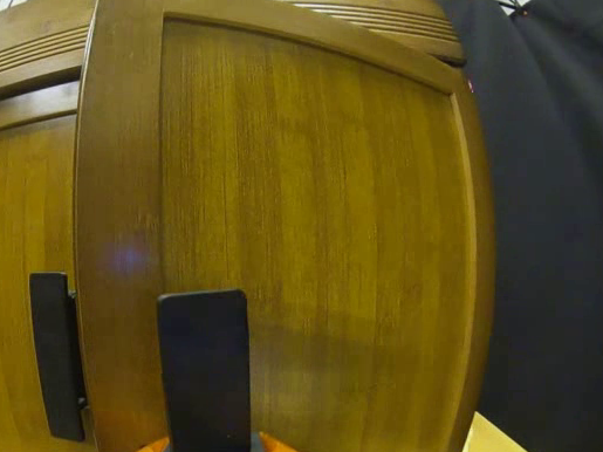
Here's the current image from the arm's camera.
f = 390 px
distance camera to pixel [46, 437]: 0.222 metres
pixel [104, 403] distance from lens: 0.122 metres
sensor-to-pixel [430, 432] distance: 0.233 metres
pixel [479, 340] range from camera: 0.257 metres
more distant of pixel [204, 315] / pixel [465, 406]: pixel [465, 406]
